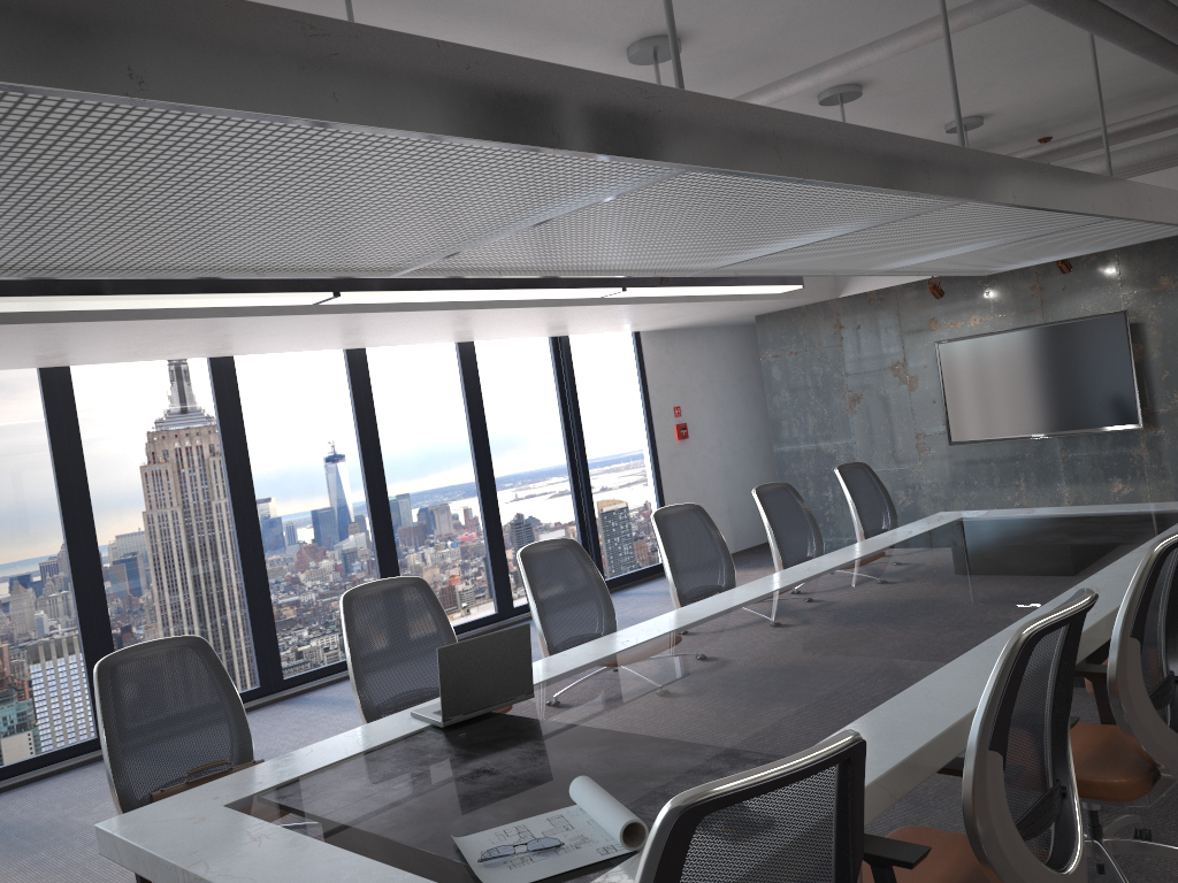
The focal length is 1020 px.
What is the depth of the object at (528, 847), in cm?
229.7
